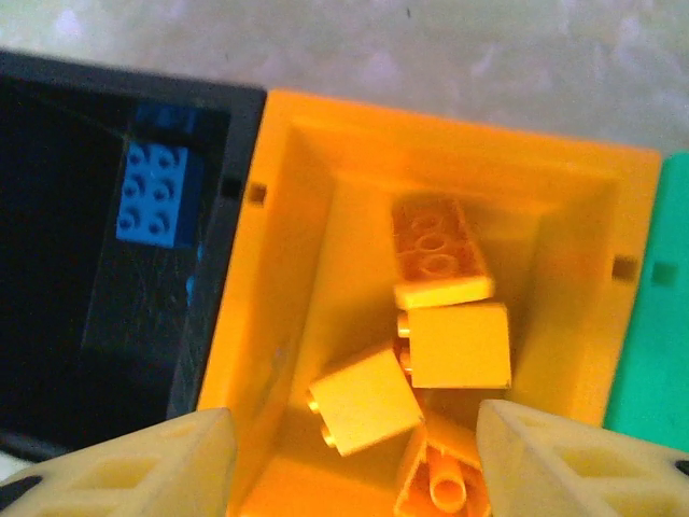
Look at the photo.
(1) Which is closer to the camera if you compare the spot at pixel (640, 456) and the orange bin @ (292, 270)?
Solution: spot at pixel (640, 456)
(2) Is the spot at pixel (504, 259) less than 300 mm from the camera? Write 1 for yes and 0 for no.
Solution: 1
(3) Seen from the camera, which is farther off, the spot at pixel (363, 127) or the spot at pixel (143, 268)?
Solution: spot at pixel (143, 268)
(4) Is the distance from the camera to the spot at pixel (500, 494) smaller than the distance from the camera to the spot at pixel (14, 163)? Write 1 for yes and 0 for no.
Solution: 1
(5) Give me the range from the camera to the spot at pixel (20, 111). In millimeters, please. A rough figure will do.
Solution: 170
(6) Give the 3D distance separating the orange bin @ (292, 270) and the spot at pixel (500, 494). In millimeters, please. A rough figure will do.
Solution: 111
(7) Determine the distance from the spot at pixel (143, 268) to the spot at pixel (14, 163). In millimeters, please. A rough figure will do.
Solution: 75
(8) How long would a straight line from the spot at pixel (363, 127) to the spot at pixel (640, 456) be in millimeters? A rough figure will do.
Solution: 106
